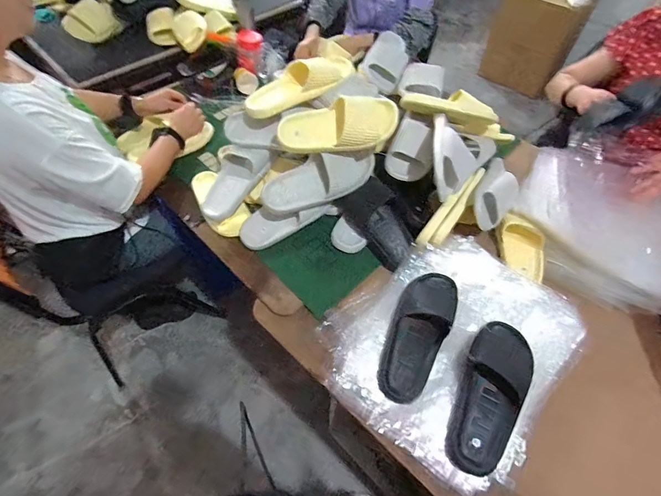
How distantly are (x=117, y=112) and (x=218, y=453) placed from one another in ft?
3.557

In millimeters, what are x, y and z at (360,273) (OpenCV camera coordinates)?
(67, 57, 817)

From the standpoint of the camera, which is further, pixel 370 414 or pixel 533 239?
pixel 533 239

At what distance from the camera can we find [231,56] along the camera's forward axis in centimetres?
117.8

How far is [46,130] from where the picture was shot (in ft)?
2.270

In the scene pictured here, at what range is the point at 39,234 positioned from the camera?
35.93 inches

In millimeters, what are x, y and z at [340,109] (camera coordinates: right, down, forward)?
(20, -288, 748)

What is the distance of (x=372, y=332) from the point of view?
717mm

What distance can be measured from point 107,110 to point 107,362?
82.9 centimetres

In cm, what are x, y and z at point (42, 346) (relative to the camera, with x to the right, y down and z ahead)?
(-104.2, 35.7, 129.6)

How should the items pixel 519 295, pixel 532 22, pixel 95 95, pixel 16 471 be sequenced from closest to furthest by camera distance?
pixel 519 295 < pixel 95 95 < pixel 16 471 < pixel 532 22

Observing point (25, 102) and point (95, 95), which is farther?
point (95, 95)

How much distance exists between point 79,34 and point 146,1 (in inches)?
9.26

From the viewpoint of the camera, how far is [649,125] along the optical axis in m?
0.942

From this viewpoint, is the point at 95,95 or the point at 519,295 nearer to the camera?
the point at 519,295

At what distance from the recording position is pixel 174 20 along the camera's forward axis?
1128 millimetres

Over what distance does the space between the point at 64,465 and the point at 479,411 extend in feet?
4.111

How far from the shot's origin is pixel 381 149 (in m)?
0.910

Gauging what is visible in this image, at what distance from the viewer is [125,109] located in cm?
101.9

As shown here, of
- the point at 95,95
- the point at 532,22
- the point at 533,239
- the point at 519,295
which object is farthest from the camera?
the point at 532,22

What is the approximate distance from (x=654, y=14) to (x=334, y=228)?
98.3 cm

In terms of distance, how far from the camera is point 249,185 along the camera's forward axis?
2.778 feet

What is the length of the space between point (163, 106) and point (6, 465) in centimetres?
118.0
